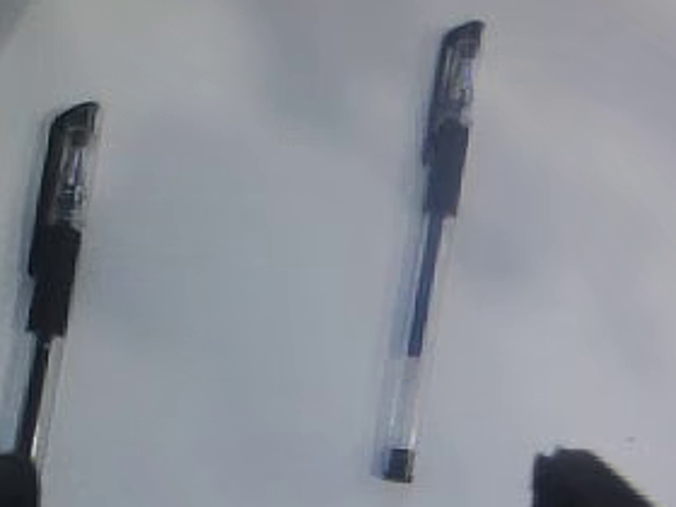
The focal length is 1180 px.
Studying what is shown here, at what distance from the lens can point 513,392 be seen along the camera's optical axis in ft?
1.19

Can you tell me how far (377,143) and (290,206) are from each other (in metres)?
0.04

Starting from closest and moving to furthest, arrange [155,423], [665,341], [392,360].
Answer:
[155,423], [392,360], [665,341]

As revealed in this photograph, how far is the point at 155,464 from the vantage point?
32.1 centimetres

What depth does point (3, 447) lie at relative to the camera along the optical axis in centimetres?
30.9

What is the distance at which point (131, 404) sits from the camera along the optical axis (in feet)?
1.06

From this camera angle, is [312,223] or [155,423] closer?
[155,423]

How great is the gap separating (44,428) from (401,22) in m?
0.17

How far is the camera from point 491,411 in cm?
35.9

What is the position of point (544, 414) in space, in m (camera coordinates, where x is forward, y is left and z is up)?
(0.365, -0.062, -0.048)

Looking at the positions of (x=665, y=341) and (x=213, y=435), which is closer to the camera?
(x=213, y=435)

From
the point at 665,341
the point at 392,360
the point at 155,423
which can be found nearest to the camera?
the point at 155,423

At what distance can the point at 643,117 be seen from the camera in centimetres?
40.7

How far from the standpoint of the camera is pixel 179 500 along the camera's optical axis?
32.1 cm

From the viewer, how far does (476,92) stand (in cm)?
38.7

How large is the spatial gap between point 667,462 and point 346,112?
5.75 inches

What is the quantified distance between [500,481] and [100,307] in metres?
0.13

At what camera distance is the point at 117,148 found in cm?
34.1

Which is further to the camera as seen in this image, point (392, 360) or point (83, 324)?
point (392, 360)

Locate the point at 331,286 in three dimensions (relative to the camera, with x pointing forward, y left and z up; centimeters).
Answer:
(35.3, 0.2, -1.0)

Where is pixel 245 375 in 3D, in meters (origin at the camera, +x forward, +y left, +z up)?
(0.336, 0.026, -0.035)

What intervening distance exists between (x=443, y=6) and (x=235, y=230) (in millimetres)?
109

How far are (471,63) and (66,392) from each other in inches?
6.53
